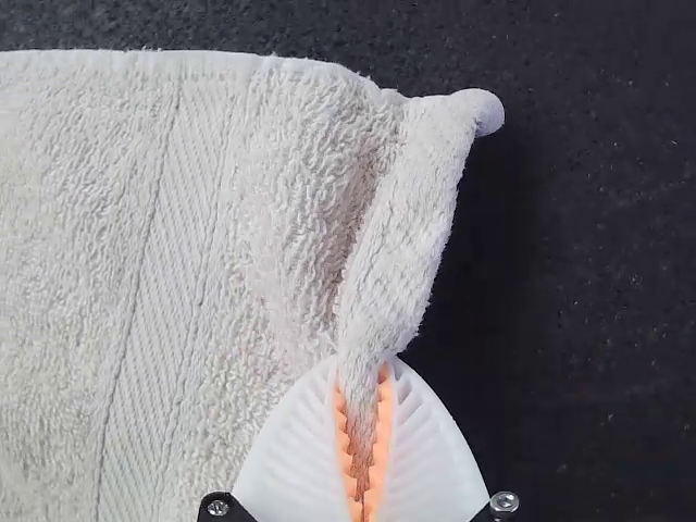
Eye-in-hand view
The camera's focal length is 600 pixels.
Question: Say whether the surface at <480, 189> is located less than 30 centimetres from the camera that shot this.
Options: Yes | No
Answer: Yes

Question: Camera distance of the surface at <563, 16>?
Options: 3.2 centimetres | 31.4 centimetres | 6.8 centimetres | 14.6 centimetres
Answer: 14.6 centimetres

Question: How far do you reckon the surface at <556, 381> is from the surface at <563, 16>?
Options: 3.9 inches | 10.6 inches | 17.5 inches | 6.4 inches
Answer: 3.9 inches

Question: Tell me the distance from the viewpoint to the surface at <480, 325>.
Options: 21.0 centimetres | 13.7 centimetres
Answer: 13.7 centimetres

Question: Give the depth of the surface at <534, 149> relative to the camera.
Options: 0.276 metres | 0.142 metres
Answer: 0.142 metres

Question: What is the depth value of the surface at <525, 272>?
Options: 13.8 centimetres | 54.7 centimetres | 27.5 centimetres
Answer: 13.8 centimetres

